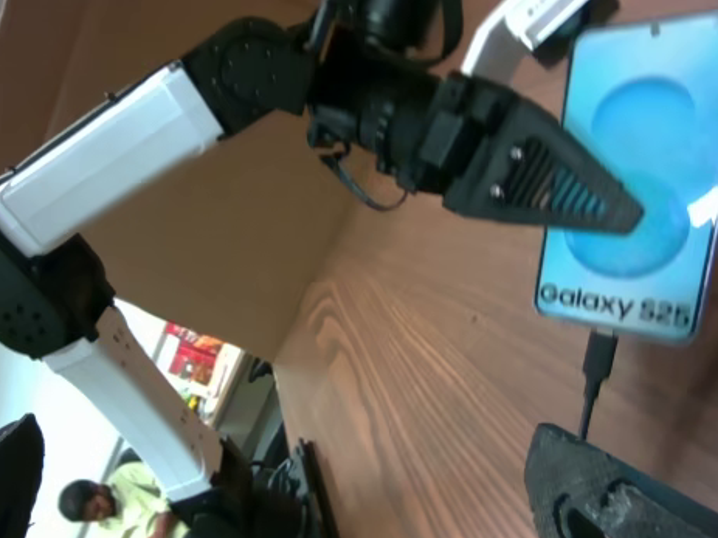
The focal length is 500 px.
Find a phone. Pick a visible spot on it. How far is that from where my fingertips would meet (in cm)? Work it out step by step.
Where the fingertips would meet: pixel (283, 446), depth ≈ 9.5 cm
Phone: pixel (656, 92), depth ≈ 22.5 cm
Forward = object depth - fingertip depth = 22.5 - 9.5 = 13.0 cm
Right of the fingertips ≈ 16.9 cm
Down from the fingertips ≈ -11.2 cm
Straight-line distance = sqrt(forward^2 + right^2 + down^2) = sqrt(13.0^2 + 16.9^2 + (-11.2)^2) = 24.1 cm
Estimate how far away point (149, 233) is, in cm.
101.3
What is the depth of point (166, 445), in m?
0.450
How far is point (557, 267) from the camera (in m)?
0.258
